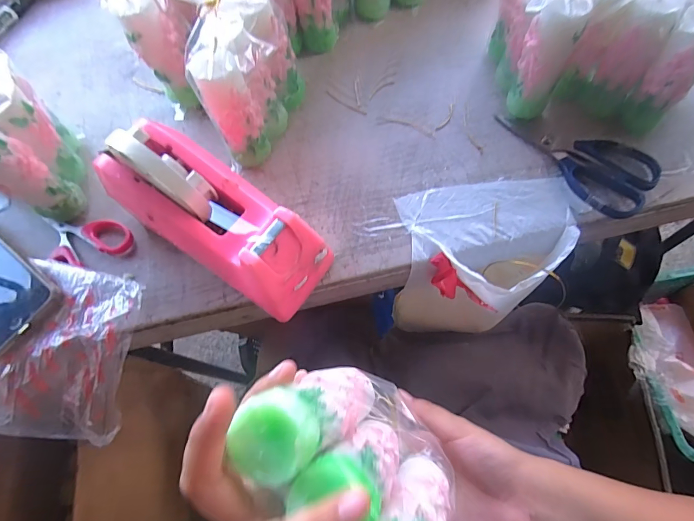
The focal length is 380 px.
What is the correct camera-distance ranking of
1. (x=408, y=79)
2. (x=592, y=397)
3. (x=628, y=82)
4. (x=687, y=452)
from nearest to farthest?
(x=628, y=82), (x=408, y=79), (x=687, y=452), (x=592, y=397)

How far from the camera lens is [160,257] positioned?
38.1 centimetres

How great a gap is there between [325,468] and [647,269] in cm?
77.4

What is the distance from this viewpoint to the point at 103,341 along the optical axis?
1.101 feet

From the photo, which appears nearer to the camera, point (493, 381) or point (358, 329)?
point (493, 381)

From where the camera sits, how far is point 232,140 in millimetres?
375

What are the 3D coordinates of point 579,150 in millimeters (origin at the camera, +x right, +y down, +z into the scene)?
(235, -110, 370)

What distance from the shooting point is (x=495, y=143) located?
0.390 meters

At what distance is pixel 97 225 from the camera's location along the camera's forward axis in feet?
1.304

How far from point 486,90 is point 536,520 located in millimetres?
405

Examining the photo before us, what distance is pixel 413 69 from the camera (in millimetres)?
442

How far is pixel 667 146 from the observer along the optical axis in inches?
14.55

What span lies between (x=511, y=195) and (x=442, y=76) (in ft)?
0.547

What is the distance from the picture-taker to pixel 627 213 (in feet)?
1.101

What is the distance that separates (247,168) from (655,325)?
0.851 m

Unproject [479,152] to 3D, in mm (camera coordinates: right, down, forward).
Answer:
(137, -110, 386)

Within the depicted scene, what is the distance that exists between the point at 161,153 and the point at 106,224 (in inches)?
5.33

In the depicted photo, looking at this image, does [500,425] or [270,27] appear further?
[500,425]

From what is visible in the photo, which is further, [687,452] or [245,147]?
[687,452]

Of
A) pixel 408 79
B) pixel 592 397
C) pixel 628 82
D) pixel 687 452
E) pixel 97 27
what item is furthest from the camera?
pixel 592 397

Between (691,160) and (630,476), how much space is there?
0.721m

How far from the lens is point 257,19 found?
34.1cm

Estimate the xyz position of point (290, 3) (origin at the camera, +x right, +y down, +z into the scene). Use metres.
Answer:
(-0.057, -0.271, 0.422)
